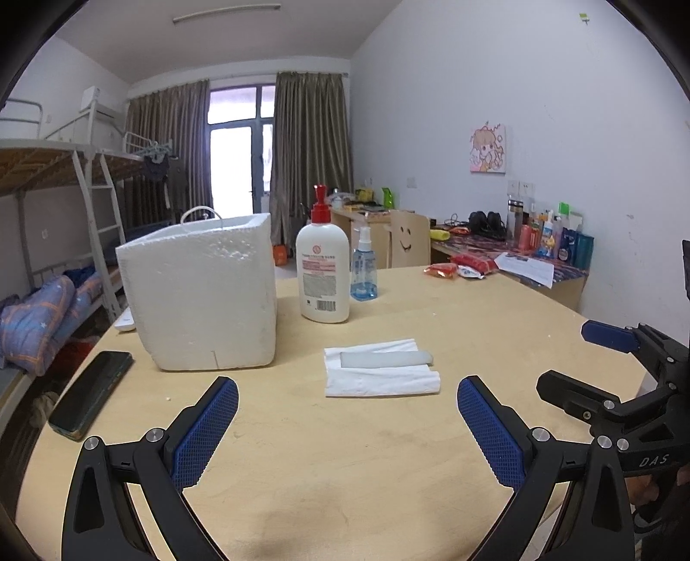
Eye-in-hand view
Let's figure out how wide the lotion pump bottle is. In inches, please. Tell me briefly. Around 3.0 inches across.
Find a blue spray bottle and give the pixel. (364, 268)
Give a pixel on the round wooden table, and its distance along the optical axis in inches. (388, 475), 6.8 inches
